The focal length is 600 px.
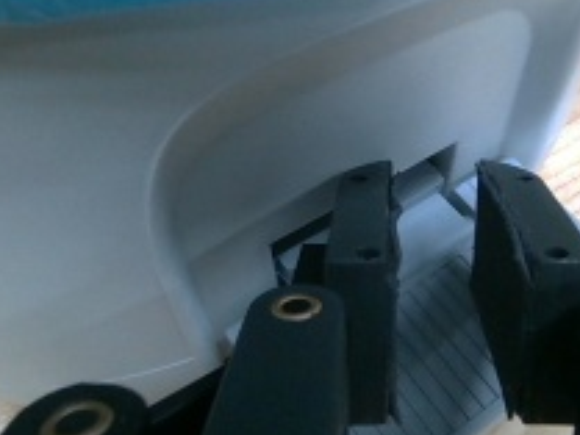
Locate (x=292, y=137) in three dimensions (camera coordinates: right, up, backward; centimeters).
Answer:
(0.1, 1.0, -7.1)

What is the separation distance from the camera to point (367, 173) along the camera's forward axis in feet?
0.282

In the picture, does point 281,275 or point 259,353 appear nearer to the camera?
point 259,353

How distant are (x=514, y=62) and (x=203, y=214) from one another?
0.172 ft

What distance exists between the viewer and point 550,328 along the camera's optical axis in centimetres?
7.1

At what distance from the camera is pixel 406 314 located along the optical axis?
0.327 feet

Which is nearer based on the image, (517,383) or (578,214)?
(517,383)

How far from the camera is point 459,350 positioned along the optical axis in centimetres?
9.6

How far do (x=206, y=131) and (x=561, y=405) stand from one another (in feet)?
0.183

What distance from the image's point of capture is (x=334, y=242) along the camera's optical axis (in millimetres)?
76

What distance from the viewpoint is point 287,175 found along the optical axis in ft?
0.251

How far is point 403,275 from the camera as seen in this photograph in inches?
4.02

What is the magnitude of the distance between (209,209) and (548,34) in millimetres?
56

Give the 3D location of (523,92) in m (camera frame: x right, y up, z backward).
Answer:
(0.039, 0.021, -0.095)

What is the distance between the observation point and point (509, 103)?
97 mm

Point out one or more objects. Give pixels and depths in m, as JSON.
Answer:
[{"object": "grey pedal", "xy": [442, 375], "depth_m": 0.094}]

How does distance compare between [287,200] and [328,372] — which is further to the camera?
[287,200]

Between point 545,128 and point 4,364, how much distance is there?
0.094 metres
